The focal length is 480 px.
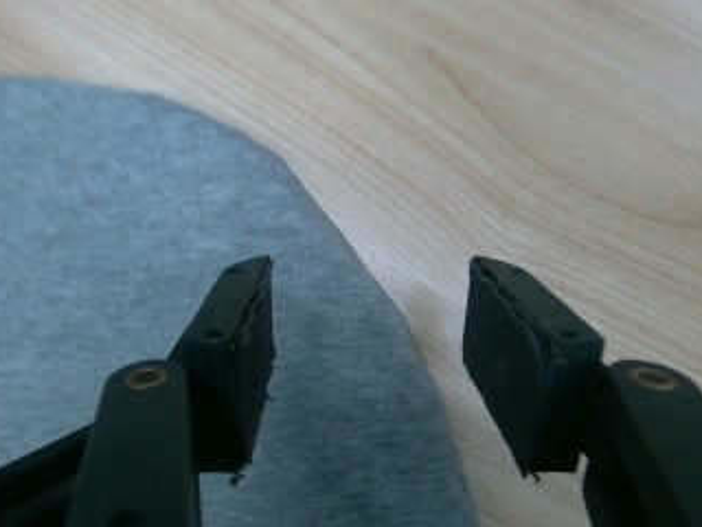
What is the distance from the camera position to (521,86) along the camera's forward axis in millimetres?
147

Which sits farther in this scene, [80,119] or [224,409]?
[80,119]

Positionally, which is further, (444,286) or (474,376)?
(444,286)

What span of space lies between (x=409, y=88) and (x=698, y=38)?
9.2cm

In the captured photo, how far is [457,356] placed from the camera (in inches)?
5.19

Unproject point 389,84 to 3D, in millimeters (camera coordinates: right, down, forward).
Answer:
(11, -54, 145)

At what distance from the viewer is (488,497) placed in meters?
0.126

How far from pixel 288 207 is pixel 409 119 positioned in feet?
0.157

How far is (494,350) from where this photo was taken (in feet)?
0.284

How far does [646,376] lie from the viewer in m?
0.067

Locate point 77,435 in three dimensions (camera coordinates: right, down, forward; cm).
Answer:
(-3.8, 2.4, 6.4)

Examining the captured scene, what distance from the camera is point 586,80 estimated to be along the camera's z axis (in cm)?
14.8

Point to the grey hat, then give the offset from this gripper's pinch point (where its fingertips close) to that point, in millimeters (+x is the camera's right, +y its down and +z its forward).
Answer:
[84,240], offset (-76, -13, 13)

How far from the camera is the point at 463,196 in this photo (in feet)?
0.459

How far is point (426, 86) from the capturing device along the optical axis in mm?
145

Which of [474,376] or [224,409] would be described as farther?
[474,376]

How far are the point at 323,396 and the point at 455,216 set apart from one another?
6.3cm
